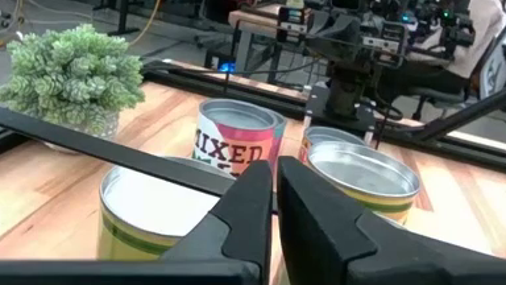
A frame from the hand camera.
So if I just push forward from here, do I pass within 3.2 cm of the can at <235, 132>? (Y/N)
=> N
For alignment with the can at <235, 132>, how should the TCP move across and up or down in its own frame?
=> left by 0.9 cm; down by 5.1 cm
